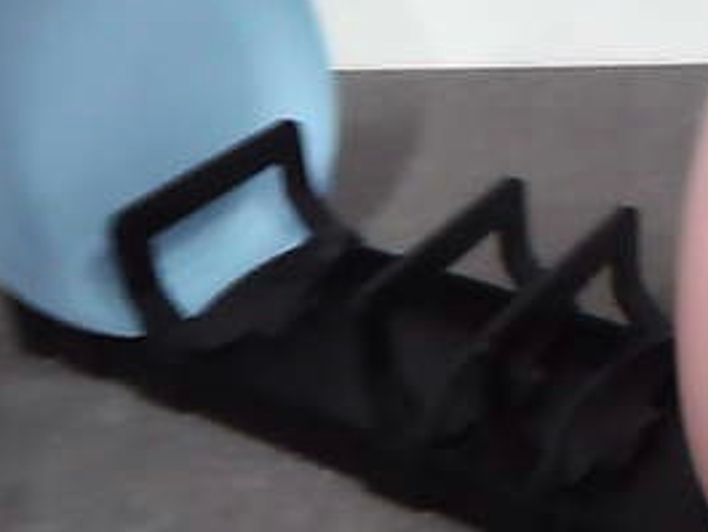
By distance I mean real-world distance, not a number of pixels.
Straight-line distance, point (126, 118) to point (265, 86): 71 millimetres.
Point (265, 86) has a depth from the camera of 561 millimetres.
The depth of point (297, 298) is 518 millimetres.
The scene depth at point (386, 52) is 763 millimetres.
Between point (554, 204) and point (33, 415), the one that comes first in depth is point (33, 415).
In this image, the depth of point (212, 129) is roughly 547 millimetres.
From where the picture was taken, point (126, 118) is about 520 millimetres away.
